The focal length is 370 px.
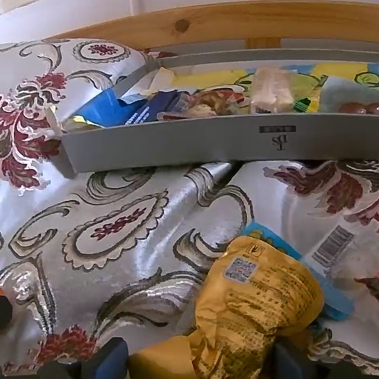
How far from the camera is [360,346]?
14.7cm

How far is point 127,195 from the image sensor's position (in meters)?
0.276

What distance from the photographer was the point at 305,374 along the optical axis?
0.088 metres

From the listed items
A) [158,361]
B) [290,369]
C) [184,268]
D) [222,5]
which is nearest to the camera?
[290,369]

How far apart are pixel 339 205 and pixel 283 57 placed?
0.305 metres

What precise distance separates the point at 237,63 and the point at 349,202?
0.311 meters

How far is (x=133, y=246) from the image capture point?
19.2 cm

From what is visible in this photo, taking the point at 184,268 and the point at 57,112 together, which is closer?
the point at 184,268

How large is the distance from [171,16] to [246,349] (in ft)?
1.529

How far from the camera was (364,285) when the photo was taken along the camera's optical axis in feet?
0.533

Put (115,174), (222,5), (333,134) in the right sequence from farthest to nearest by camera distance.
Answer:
(222,5) > (115,174) > (333,134)

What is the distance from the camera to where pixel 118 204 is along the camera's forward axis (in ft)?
0.878

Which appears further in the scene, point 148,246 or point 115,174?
point 115,174

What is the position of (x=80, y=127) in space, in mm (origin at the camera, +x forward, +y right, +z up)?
(274, -83, 50)

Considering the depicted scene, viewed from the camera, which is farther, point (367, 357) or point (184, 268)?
point (184, 268)

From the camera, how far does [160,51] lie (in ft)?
1.644

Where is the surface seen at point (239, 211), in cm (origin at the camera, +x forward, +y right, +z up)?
(21.2, 2.9, -1.2)

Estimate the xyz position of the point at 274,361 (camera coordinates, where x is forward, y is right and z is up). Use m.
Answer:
(0.132, 0.034, -0.068)

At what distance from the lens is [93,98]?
344mm

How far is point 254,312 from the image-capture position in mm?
145

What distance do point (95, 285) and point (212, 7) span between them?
418 millimetres

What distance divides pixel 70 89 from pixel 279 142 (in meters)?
0.235

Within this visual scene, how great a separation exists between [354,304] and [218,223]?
0.087 m
